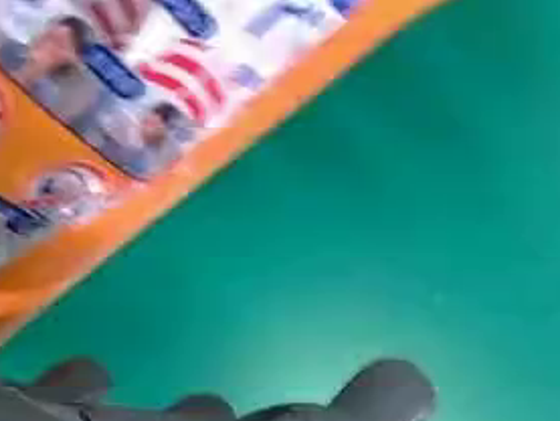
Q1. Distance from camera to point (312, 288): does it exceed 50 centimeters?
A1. No.

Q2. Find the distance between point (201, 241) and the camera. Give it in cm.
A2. About 24.1 centimeters from the camera.

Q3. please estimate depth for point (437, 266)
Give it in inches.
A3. Around 11.0 inches.

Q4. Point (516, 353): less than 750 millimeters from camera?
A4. Yes.

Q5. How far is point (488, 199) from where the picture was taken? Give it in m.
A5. Depth: 0.266 meters.

